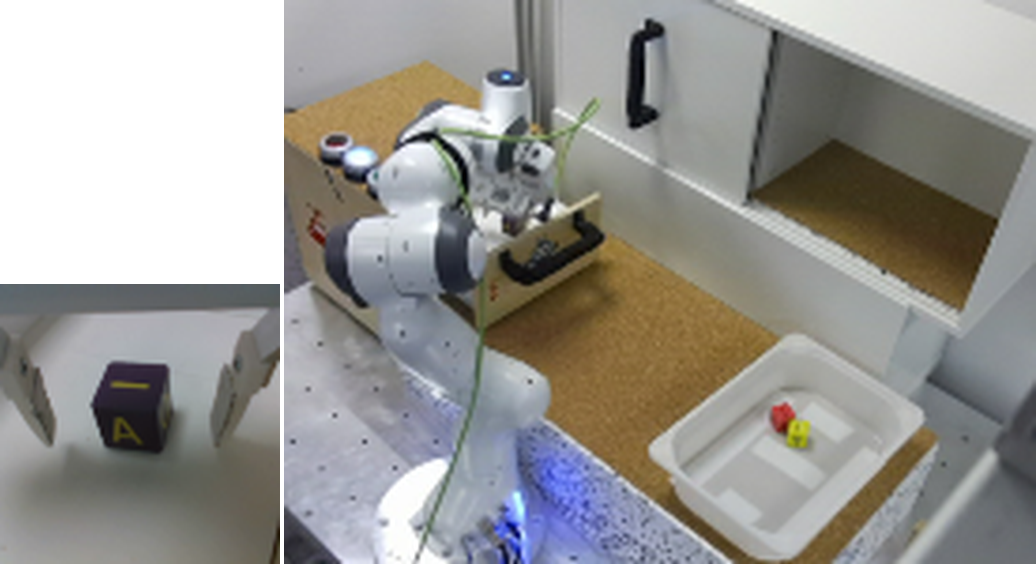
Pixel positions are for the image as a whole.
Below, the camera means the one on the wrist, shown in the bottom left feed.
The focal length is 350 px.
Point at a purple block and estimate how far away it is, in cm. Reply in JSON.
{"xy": [131, 412], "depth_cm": 17.0}
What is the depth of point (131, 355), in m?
0.25
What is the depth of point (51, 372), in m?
0.24
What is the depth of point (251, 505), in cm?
16.8
